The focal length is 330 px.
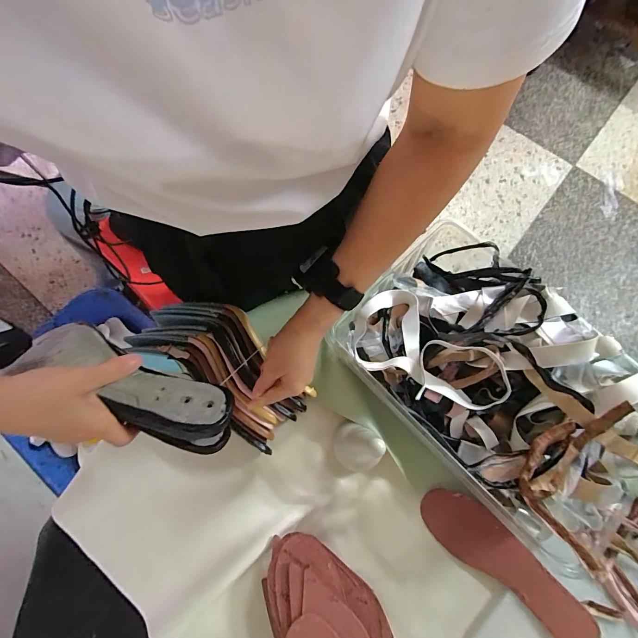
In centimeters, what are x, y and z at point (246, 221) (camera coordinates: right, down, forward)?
(-5.8, -7.8, 26.4)

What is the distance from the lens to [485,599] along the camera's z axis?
42.0 cm

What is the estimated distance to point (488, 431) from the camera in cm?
43.2

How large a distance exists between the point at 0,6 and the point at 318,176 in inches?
7.55

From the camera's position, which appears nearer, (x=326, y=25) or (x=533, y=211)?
(x=326, y=25)

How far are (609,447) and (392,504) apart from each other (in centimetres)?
26.8

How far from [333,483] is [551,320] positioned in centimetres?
36.0

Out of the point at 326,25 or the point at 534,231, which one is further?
the point at 534,231

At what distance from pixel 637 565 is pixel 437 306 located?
41.6 cm

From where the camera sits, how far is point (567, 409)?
0.40m

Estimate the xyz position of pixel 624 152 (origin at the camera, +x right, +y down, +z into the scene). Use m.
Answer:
(1.340, -0.733, 1.449)

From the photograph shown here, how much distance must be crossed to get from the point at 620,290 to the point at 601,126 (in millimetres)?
798

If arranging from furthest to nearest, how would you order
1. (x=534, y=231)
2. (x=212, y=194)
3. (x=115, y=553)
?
(x=534, y=231) → (x=115, y=553) → (x=212, y=194)

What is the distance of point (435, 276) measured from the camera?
20.04 inches

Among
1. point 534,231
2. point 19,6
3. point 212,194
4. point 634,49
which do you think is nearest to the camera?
point 19,6

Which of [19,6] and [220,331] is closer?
[19,6]

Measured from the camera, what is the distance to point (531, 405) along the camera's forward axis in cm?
42.2

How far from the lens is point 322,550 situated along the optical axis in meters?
0.40

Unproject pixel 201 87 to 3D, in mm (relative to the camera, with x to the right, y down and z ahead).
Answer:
(-54, -107, 152)

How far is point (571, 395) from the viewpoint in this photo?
0.39 m

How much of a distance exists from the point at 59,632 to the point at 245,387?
0.35 metres

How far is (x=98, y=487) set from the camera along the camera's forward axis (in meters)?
0.44

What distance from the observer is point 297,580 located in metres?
0.38
